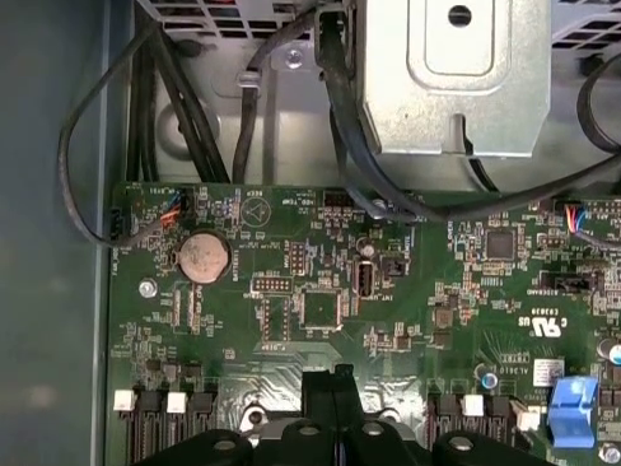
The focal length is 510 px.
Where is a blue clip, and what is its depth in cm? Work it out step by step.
Position in the image: (573, 397)
Edge pixels: (549, 411), (591, 413)
Size in the image = √((591 − 549)² + (413 − 411)²) = 42 px
Real size ≈ 1.8 cm
Distance from the camera = focal length × real size / size in the image = 510 × 1.8 / 42 = 21.9 cm
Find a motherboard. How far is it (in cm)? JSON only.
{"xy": [465, 324], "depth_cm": 21.0}
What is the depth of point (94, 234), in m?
0.182
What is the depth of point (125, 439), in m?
0.207
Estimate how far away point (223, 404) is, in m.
0.209
